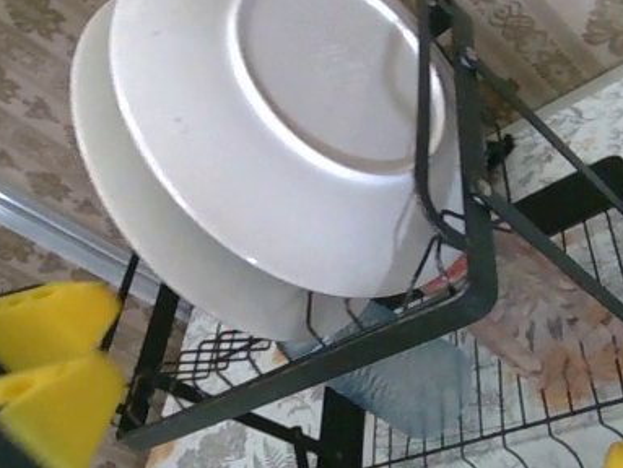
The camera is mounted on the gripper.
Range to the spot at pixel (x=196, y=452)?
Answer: 799 millimetres
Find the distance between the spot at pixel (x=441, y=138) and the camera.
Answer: 296 millimetres
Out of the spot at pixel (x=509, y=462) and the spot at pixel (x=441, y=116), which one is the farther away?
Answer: the spot at pixel (x=509, y=462)
